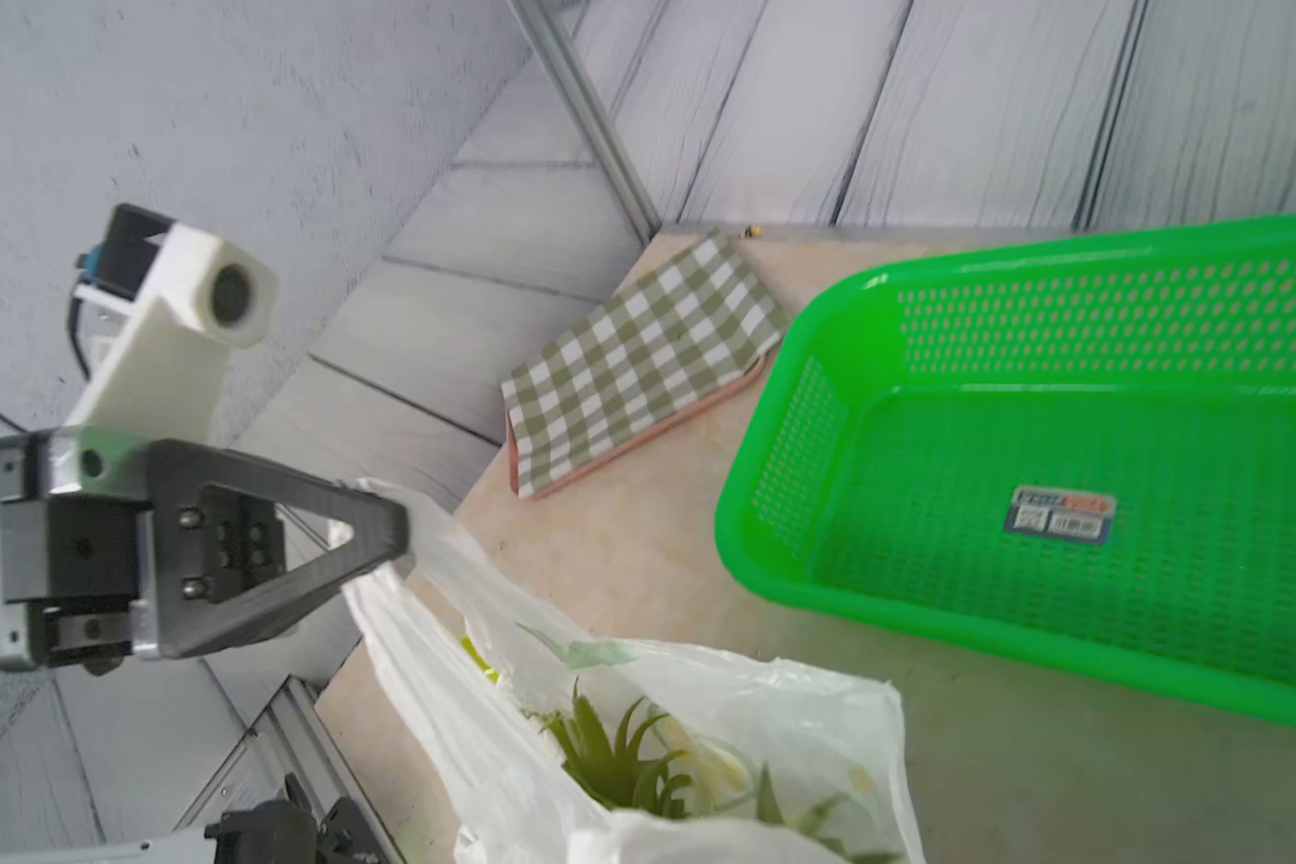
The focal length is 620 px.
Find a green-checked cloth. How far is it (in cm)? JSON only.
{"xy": [687, 328], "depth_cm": 66.5}
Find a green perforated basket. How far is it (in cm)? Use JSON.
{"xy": [1237, 389], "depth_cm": 37.4}
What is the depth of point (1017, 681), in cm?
36.8
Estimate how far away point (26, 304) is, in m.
0.51
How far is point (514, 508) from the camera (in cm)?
68.6
